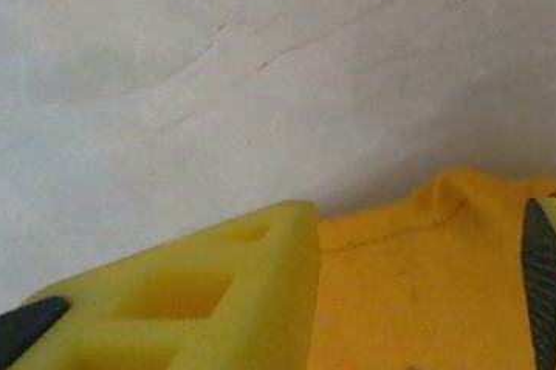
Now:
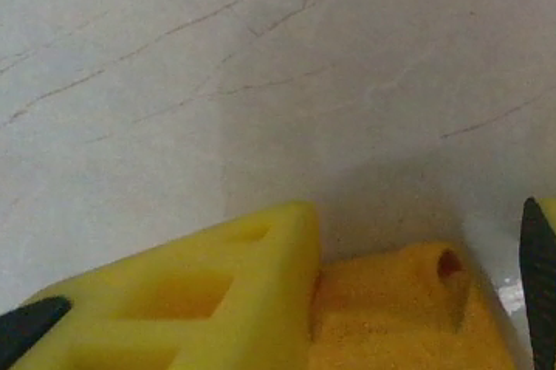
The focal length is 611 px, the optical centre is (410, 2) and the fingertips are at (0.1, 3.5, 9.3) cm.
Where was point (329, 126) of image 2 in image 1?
[502, 82]
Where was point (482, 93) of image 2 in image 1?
out of view
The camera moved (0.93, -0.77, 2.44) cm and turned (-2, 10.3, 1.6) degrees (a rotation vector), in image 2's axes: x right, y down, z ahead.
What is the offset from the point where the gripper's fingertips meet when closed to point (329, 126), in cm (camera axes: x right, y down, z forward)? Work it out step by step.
In image 1: (502, 82)
Lens distortion: small
With the camera's turn undone = (502, 82) rotated by (2, -10.3, -1.6) degrees = (393, 59)
Disparity in y = 59 - 126 = -67 px
Pixels from centre = 59 - 2 = 57 px
Depth = (focal length × move down - pixels from centre × move ahead) / disparity = (611 × (-0.77) - 57 × 2.44) / (-67) = (-470.47 - 139.08) / (-67) = -609.55 / (-67) = 9.1 cm
Right of the camera = (x - centre x) × depth / focal length = (329 - 410) × 9.1 / 611 = -1.2 cm
Down from the camera = (y - centre y) × depth / focal length = (126 - 2) × 9.1 / 611 = 1.8 cm
Offset = (right, down, depth) - fingertips = (-1.2, 1.8, 9.1) - (0.1, 3.5, 9.3) = (-1.3, -1.7, -0.2) cm
Between the fingers? maybe
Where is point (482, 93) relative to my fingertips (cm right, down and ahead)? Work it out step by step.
In image 1: out of view, so can't triangulate
Depth by eye ≈ 9.1 cm
Right of the camera = (x - centre x) × depth / focal length = (482 - 410) × 9.1 / 611 = 1.1 cm
Down from the camera = (y - centre y) × depth / focal length = (93 - 2) × 9.1 / 611 = 1.4 cm
Offset = (right, down, depth) - fingertips = (1.1, 1.4, 9.1) - (0.1, 3.5, 9.3) = (1.0, -2.1, -0.2) cm
Between the fingers? no
